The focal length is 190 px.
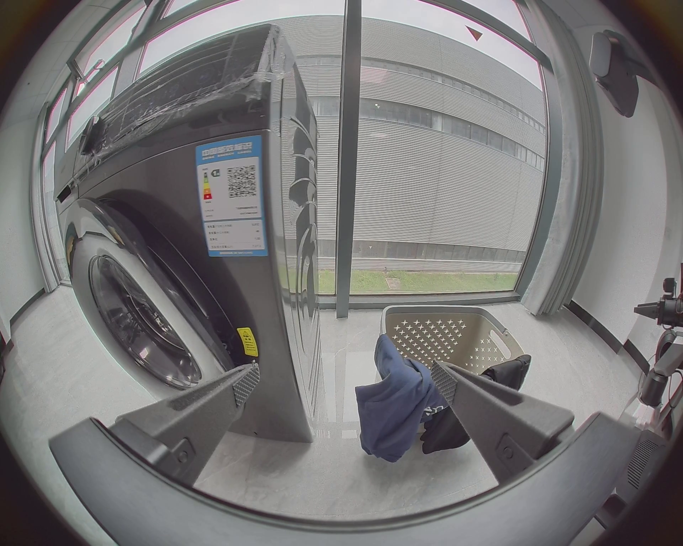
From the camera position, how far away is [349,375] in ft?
2.257

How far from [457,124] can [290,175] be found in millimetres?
1102

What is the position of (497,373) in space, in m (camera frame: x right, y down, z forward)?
(0.348, 0.224, 0.301)

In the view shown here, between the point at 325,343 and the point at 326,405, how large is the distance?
31.2 cm

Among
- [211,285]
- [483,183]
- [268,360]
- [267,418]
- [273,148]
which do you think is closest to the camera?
[273,148]

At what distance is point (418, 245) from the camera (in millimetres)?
1027

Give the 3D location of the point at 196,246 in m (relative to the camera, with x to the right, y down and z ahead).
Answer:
(-0.153, -0.027, 0.164)

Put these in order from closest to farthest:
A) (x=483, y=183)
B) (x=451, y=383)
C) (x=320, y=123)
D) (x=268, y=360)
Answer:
(x=451, y=383), (x=268, y=360), (x=320, y=123), (x=483, y=183)

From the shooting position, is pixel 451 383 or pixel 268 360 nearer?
pixel 451 383

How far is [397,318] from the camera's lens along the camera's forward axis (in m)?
0.538

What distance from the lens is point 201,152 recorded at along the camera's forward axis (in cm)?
12.4

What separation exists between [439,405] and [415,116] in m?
1.149

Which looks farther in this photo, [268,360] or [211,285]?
[268,360]

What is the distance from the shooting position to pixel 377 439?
32.5cm

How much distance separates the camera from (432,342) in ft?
1.910

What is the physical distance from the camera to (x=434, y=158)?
0.814 meters

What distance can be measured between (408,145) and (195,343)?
1.073 m

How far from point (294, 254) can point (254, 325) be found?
0.105 m

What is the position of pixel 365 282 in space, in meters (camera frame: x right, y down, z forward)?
(0.150, 0.059, 1.116)

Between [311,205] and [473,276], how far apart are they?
126.2 cm

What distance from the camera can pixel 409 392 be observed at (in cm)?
28.8

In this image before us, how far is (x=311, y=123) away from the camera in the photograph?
307mm

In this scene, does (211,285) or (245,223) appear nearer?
(245,223)
